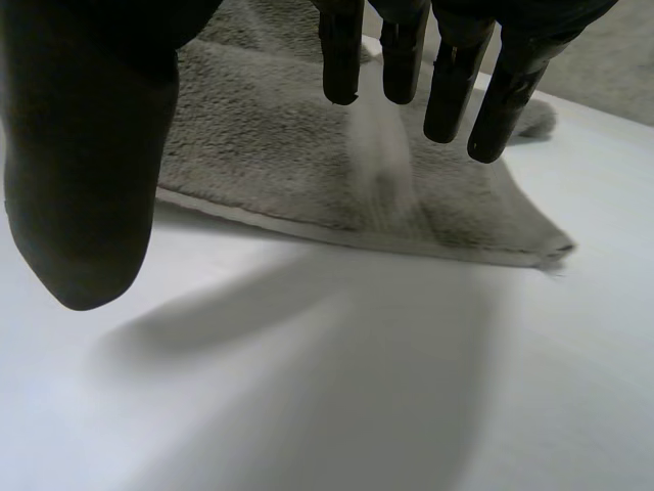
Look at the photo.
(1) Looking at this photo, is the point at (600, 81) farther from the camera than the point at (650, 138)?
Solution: Yes.
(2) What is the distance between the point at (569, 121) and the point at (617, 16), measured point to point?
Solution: About 17.6 centimetres.
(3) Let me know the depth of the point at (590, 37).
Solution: About 53.0 centimetres.
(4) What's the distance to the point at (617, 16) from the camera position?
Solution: About 50.6 centimetres.
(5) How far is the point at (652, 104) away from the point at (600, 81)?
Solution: About 6.9 centimetres.
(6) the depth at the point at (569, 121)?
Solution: About 46.2 centimetres.
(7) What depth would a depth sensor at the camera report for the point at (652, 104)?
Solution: About 51.5 centimetres.
